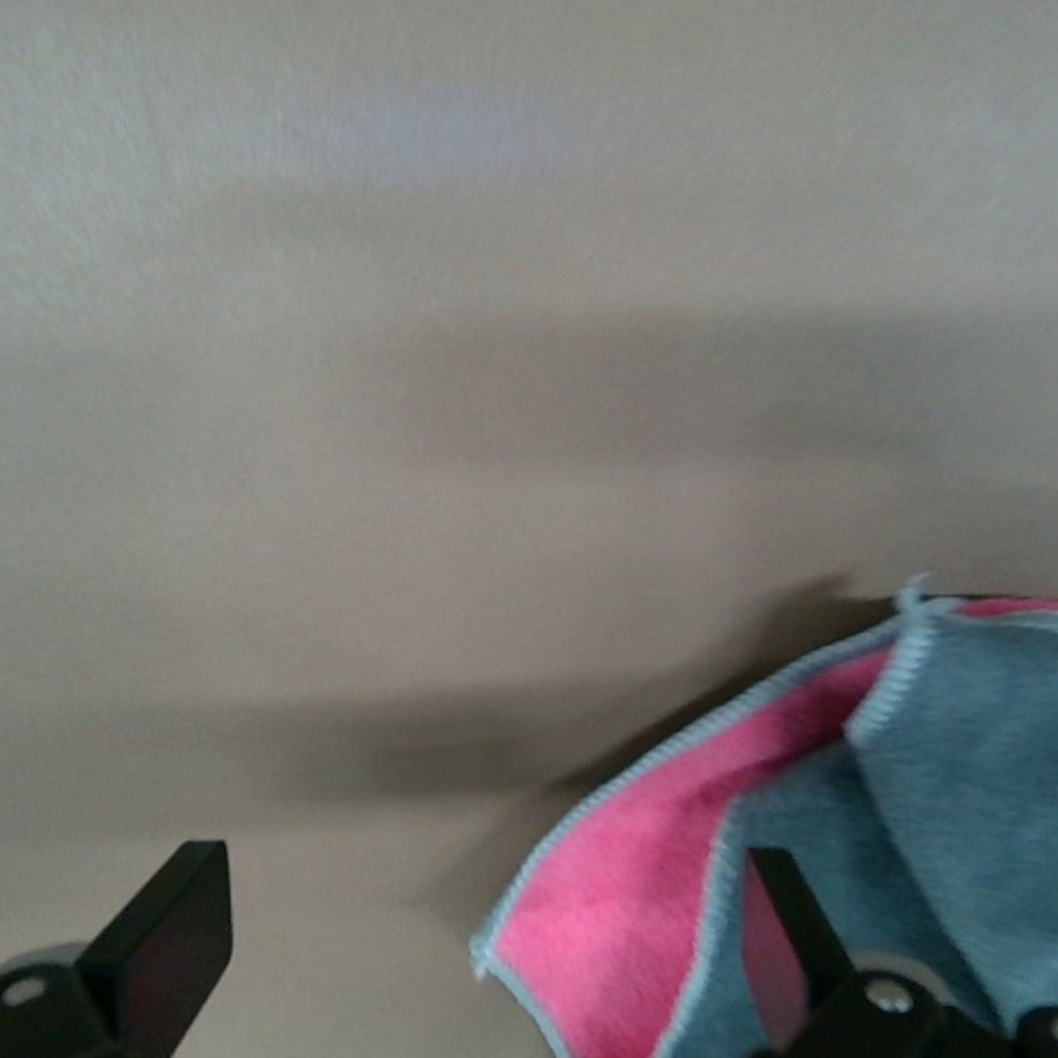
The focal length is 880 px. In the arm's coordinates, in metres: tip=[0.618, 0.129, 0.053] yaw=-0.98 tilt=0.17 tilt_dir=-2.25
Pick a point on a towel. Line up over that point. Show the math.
Towel: at (957, 792)
Going straight down, the gripper lands at: (495, 723)
Offset right in the picture ~ 0.105 m
Offset up in the picture ~ -0.008 m
Picture right, in the arm's axes = (cos(yaw), sin(yaw)) = (cos(-0.98), sin(-0.98)) = (0.557, -0.830)
Picture up, in the arm's axes = (-sin(yaw), cos(yaw)) = (0.830, 0.557)
Move = offset right * picture right + offset up * picture up = 0.105 * (0.557, -0.830) + (-0.008) * (0.830, 0.557) = (0.052, -0.092) m
New position = tip + move = (0.618, 0.129) + (0.052, -0.092) = (0.670, 0.037) m
Distance to move = sqrt(0.052**2 + (-0.092)**2) = 0.106 m
Lined up before moving (within 0.02 m)? 0.106 >= 0.02, so no
